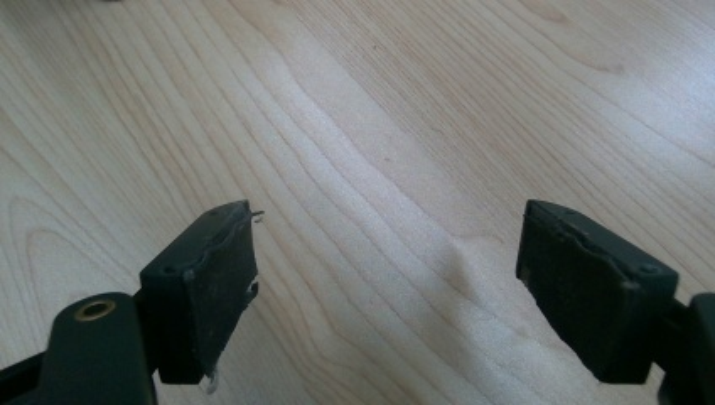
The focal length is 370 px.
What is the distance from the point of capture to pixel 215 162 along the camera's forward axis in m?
0.143

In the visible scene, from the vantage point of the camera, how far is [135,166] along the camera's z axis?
14.1 centimetres

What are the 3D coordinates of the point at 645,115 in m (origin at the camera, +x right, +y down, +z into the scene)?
(0.124, -0.037, 0.157)

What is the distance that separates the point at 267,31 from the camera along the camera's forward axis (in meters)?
0.160

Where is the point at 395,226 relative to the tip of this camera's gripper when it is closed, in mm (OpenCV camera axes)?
(6, 3, 27)

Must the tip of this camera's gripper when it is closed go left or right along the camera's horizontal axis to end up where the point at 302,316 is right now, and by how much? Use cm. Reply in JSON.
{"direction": "left", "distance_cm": 2.8}

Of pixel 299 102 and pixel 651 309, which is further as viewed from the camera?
pixel 299 102

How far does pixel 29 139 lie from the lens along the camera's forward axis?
0.141 meters

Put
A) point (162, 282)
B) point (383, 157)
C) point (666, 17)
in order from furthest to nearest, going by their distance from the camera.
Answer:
point (666, 17), point (383, 157), point (162, 282)

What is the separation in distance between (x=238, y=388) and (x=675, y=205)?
0.181m

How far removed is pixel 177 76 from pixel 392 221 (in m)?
0.107

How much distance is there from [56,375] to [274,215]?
92 millimetres

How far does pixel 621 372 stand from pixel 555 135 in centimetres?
10.8

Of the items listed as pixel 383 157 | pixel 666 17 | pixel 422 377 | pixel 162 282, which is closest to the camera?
pixel 162 282

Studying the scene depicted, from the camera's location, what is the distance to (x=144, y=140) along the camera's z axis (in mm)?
144

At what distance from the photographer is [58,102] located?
14.6 cm

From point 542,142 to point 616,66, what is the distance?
55 millimetres

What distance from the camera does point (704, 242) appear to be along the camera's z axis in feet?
0.469

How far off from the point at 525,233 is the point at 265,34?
133mm

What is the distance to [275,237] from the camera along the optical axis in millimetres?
137

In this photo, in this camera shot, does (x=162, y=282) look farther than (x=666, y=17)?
No

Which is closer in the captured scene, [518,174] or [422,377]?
[422,377]

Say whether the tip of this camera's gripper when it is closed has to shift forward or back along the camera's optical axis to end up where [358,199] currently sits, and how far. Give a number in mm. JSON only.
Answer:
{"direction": "forward", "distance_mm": 30}

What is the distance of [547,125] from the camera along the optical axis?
15.4 centimetres

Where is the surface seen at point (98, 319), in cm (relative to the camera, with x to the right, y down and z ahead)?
(-4.3, 1.9, 6.0)

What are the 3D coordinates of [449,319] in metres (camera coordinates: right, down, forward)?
(0.033, 0.042, 0.131)

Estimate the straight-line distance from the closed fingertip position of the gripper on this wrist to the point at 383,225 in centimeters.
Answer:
2.7
